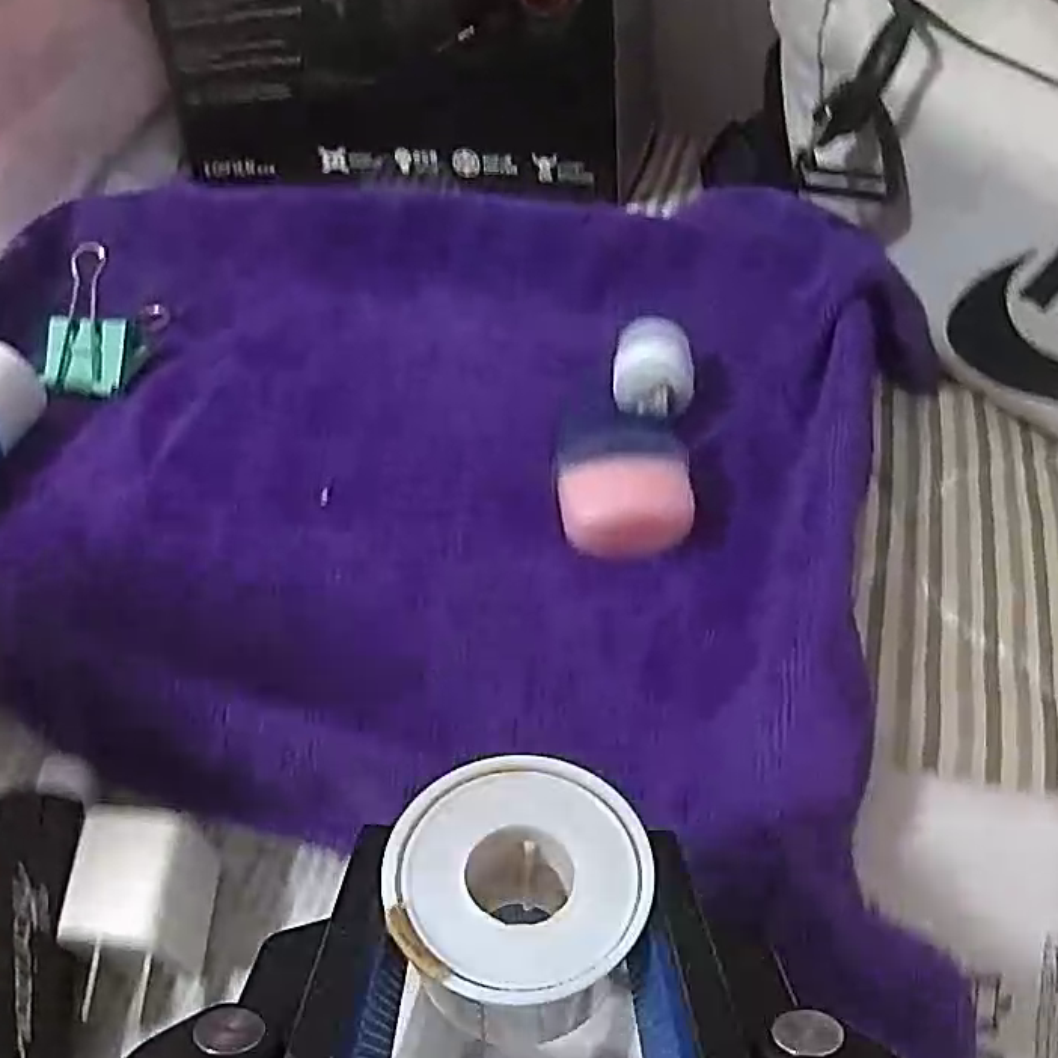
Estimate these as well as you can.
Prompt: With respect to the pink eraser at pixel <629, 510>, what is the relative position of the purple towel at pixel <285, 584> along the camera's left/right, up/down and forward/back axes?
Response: left 8.9cm, down 1.7cm and forward 1.6cm

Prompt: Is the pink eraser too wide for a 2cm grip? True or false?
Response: true

